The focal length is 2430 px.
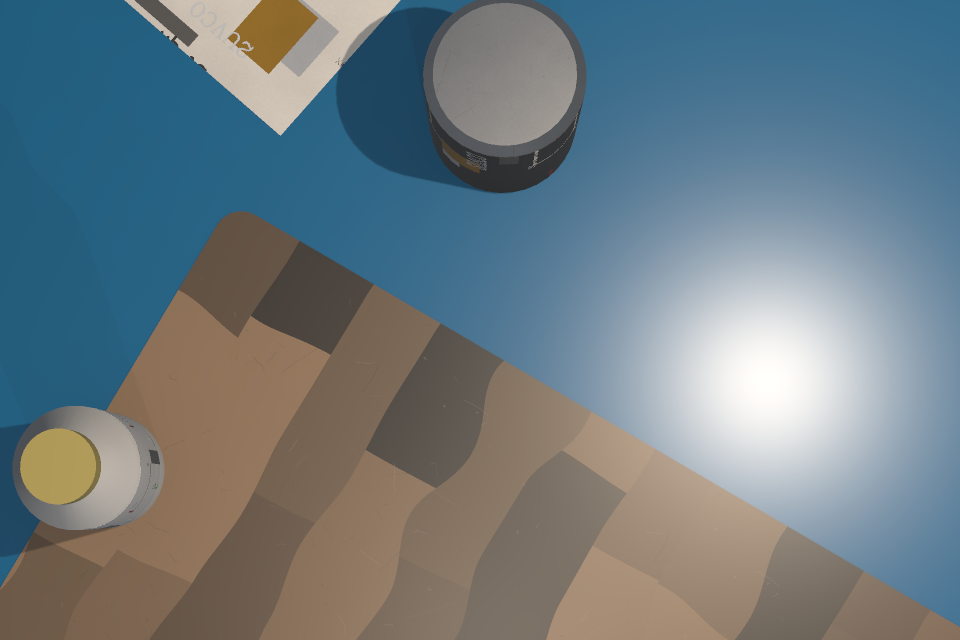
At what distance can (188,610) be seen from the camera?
108.0 centimetres

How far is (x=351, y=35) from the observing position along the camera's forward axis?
1.100 m

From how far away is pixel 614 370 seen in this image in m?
1.088

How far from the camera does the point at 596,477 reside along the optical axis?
108.4cm

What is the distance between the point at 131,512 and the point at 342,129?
198 mm

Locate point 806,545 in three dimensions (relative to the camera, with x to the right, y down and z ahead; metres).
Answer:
(0.145, 0.100, 1.082)

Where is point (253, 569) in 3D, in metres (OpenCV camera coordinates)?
(-0.101, 0.111, 1.081)

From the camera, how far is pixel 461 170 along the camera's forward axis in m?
1.056

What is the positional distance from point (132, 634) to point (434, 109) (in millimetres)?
282

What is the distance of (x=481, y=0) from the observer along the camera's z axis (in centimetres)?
98.0

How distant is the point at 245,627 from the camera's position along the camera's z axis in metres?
1.079

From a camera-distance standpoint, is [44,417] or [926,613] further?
[926,613]

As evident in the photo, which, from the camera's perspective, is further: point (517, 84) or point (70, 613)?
point (70, 613)

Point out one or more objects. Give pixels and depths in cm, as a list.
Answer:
- can [504, 93]: 97.5 cm

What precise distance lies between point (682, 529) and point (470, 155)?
20.6 cm

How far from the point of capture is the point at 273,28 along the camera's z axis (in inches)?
43.31

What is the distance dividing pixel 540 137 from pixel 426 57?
5.7 cm
